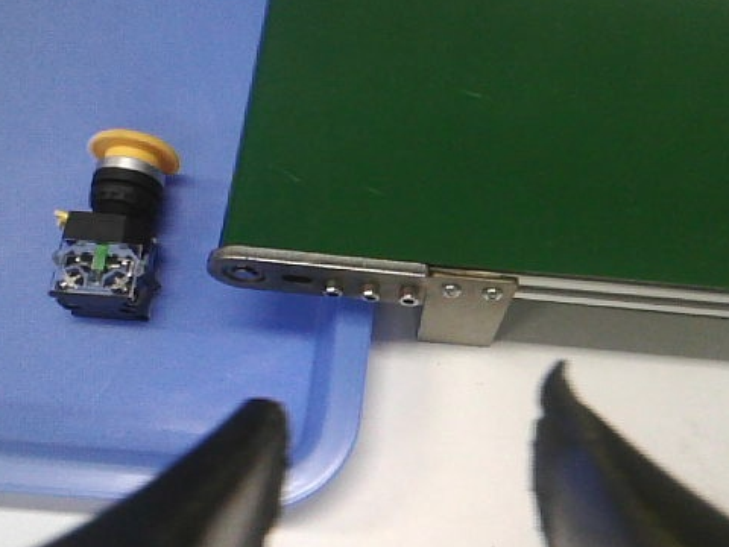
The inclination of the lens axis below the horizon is 65 deg.
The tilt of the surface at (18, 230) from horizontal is 1 deg.
